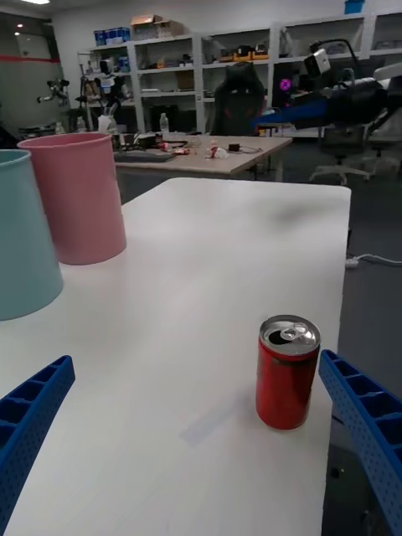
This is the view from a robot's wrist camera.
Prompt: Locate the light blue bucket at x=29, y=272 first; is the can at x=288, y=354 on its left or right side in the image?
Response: Right.

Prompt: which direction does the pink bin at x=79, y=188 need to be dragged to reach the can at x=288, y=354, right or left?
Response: Right.

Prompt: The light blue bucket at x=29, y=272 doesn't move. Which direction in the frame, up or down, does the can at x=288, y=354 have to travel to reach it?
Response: Up.

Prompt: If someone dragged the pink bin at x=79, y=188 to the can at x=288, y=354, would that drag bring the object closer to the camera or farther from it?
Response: Closer.

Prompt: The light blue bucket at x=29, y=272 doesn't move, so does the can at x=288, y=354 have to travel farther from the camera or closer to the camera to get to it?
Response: Farther.

